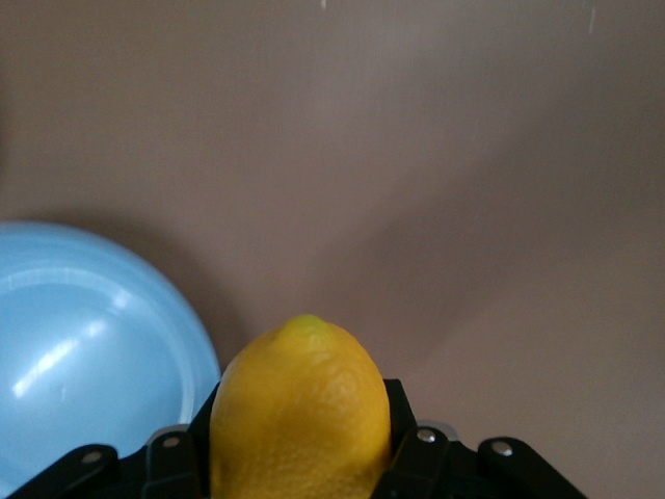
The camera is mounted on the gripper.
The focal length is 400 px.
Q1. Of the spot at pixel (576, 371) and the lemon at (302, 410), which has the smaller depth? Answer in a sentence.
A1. The lemon at (302, 410) is the nearer one.

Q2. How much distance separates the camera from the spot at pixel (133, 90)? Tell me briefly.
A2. 8.7in or so.

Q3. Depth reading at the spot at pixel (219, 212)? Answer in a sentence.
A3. I'd say 9.2in.

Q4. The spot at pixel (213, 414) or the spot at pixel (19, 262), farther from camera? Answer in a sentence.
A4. The spot at pixel (19, 262) sits farther back.

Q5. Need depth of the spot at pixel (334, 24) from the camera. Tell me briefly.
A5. Depth: 8.9in.

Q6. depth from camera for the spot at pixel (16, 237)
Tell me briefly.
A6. About 8.2in.

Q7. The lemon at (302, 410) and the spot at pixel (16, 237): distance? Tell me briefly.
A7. Close to 7.6in.

